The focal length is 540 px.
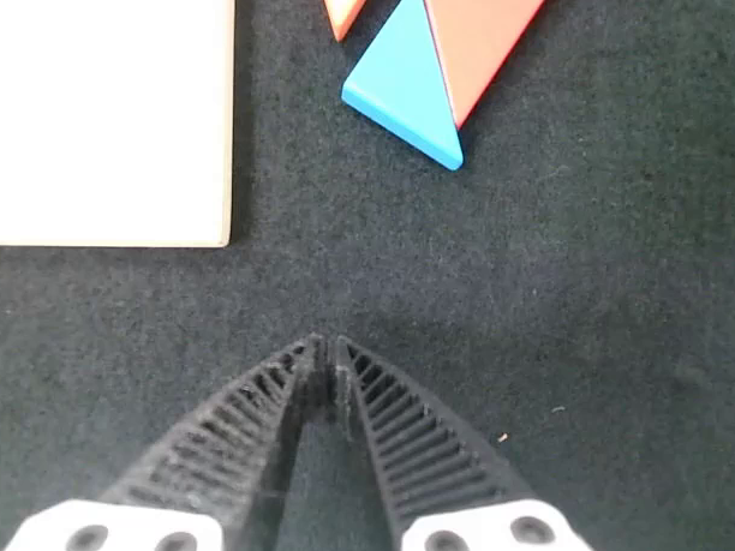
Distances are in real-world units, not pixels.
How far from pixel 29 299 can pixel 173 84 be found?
66mm

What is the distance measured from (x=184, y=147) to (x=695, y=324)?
0.456ft

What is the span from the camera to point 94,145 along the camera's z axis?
0.14 m

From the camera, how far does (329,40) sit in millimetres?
145

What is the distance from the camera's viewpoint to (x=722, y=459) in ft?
0.46

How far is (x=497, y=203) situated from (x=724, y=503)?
95mm

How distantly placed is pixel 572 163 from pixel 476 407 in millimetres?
68

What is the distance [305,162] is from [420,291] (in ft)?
0.15

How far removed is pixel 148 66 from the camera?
142mm

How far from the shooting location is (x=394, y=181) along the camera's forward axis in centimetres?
14.2

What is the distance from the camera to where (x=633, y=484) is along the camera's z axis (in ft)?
0.45

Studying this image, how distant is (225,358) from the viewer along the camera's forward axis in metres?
0.14

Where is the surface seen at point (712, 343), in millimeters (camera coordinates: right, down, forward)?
(88, 17, 141)

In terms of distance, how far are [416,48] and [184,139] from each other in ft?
0.21

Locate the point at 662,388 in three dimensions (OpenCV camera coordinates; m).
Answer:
(0.074, 0.029, 0.140)

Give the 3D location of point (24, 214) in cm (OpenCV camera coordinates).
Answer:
(-8.7, -1.6, 13.8)

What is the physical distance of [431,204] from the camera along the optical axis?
0.465ft

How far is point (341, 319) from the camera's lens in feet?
0.45
